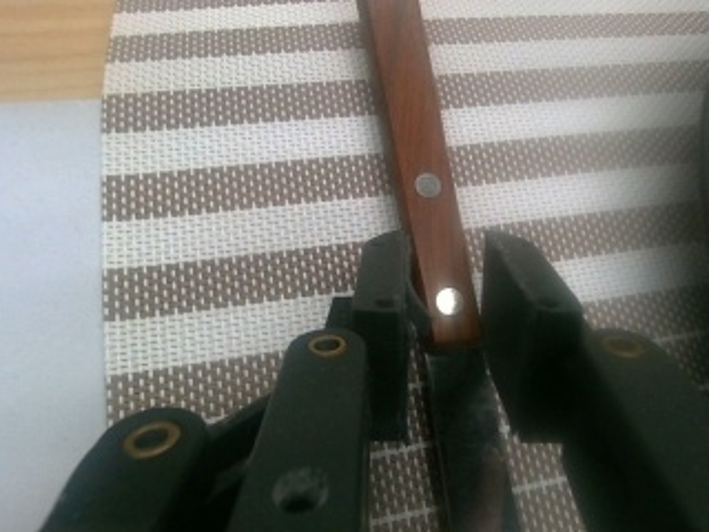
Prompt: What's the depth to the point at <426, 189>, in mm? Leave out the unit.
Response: 110

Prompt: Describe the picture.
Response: A dark gripper is positioned around a utensil with a wooden handle and a dark flat metal part, lying on a brown and white striped woven mat.

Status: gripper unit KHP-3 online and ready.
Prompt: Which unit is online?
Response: Gripper unit KHP-3

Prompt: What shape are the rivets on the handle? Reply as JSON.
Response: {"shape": "round"}

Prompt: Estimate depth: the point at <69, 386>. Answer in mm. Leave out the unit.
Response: 101

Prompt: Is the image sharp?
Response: No, the image is somewhat soft and grainy.

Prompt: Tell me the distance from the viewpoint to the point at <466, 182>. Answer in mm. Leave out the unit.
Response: 121

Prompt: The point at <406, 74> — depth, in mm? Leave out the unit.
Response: 120

